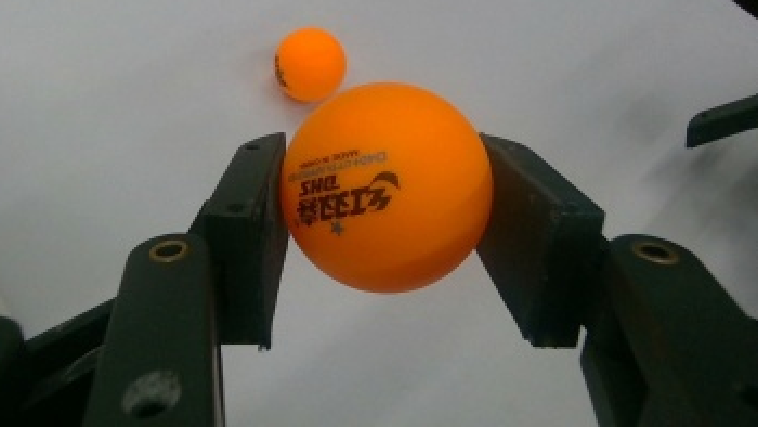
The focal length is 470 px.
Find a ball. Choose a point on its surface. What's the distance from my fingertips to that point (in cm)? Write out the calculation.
Where the fingertips would meet: pixel (373, 175), depth ≈ 11.2 cm
Ball: pixel (386, 185), depth ≈ 8.2 cm
Forward = object depth - fingertip depth = 8.2 - 11.2 = -3.0 cm
Right of the fingertips ≈ 0.0 cm
Down from the fingertips ≈ 0.1 cm
Distance = √(forward² + right² + down²) = √((-3.0)² + 0.0² + 0.1²) = 3.0 cm
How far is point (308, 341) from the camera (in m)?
0.21
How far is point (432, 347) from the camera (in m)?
0.22
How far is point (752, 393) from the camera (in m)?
0.05
